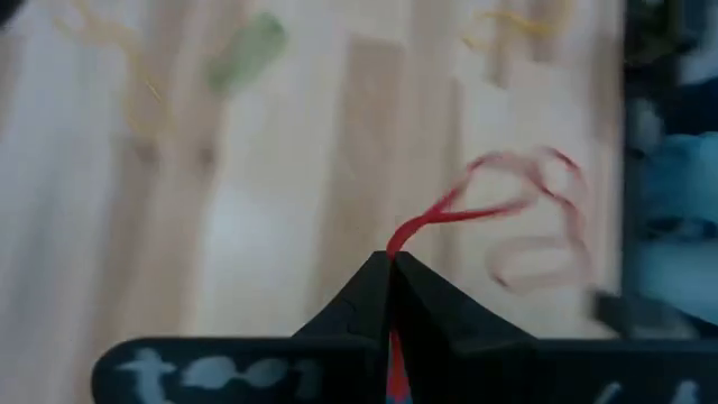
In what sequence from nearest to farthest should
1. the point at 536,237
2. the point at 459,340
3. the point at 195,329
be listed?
the point at 459,340
the point at 195,329
the point at 536,237

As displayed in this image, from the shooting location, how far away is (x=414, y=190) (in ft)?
0.937

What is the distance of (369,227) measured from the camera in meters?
0.280

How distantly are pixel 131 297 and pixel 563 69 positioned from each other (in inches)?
15.33

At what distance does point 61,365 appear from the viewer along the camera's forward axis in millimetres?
256

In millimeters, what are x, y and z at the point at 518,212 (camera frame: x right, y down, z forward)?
(125, 5, 287)

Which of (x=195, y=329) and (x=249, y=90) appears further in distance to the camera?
(x=249, y=90)

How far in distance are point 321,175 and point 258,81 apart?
0.305ft

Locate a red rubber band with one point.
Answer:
[493, 208]

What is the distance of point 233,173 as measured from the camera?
11.06 inches

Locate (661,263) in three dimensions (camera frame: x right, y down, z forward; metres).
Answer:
(0.240, 0.046, 0.287)

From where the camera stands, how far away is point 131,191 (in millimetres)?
275

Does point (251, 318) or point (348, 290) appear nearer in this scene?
point (348, 290)

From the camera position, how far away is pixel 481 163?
0.956 feet

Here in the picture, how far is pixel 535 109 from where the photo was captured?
0.984ft

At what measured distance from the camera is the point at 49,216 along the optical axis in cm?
27.0

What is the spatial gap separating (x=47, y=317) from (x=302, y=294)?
184mm

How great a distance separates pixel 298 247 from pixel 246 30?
18.4cm
